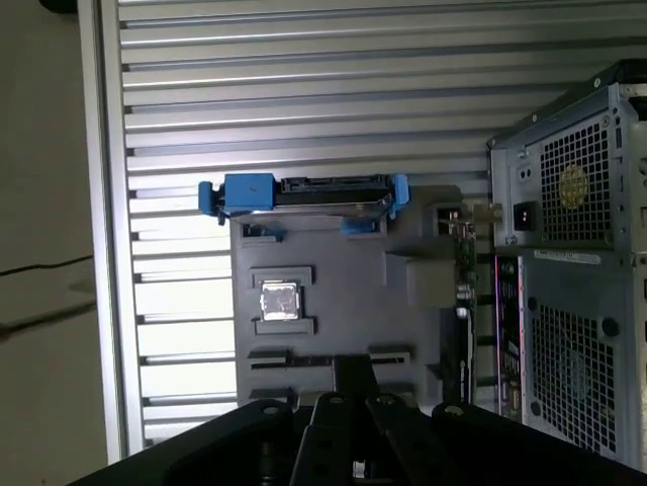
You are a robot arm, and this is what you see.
1. Pixel (205, 96) is how far from the fixture at (344, 263), in centimeters? Reply in plain English.
Pixel (205, 96) lies at a distance from the fixture at (344, 263) of about 20.4 cm.
2. From the viewpoint of this shot, is pixel (205, 96) under 60 cm away?
Yes.
3. Pixel (217, 100) and pixel (490, 289): distance, in centimeters? Reply in plain English.
The real-world distance between pixel (217, 100) and pixel (490, 289) is approximately 31.5 cm.
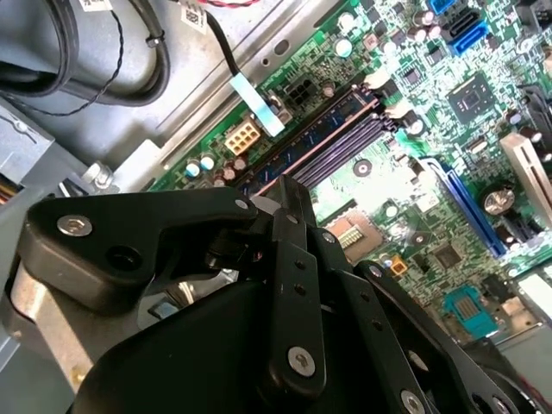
4. The ram at (324, 128) is how far from pixel (73, 231), in centimeters? Reply in plain English.
The ram at (324, 128) lies at a distance from pixel (73, 231) of about 13.3 cm.
5. From the viewpoint of this shot, is pixel (289, 172) under 50 cm away?
Yes.
6. Pixel (224, 66) and pixel (289, 172): distance, in centimeters? Reply in plain English.
The real-world distance between pixel (224, 66) and pixel (289, 172) is approximately 7.2 cm.
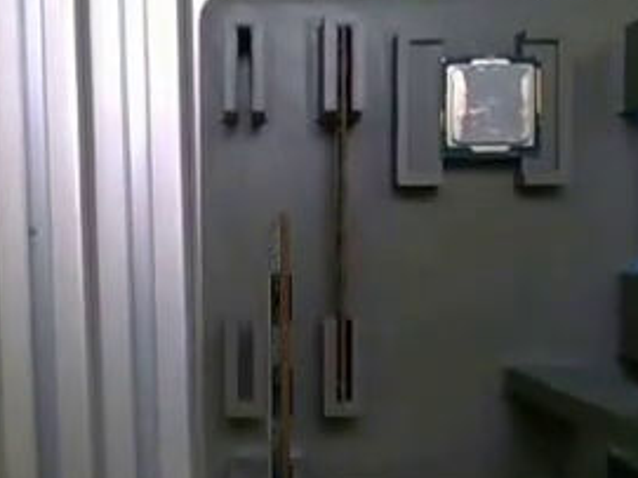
7. Pixel (92, 147) is how far from the tray at (469, 370), in centimeters? Reply in plain English.
Pixel (92, 147) lies at a distance from the tray at (469, 370) of about 16.9 cm.
8. From the viewpoint of this shot, is the tray at (469, 370) under 50 cm away?
Yes.
9. Pixel (140, 377) and pixel (92, 203): distance, in centimeters? Reply in plain English.
The real-world distance between pixel (140, 377) and pixel (92, 203) is approximately 7.0 cm.
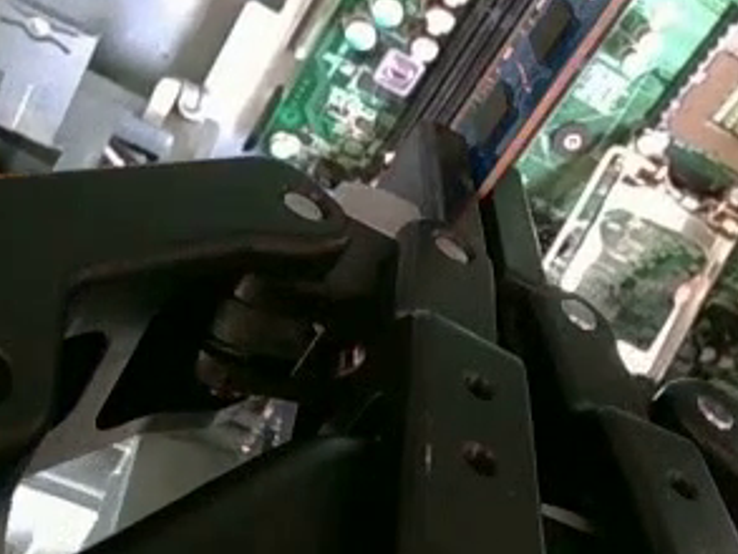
10. Pixel (109, 416) is how far from pixel (122, 376), in centimeters? Reply in plain English.
Pixel (109, 416) lies at a distance from pixel (122, 376) of about 0.4 cm.
11. From the viewpoint of this shot, is pixel (253, 520) under 4 cm away?
No.
12. Pixel (227, 33) and pixel (253, 520): distance, in centimeters? Reply in plain English.
The real-world distance between pixel (227, 33) and pixel (253, 520) is approximately 23.4 cm.
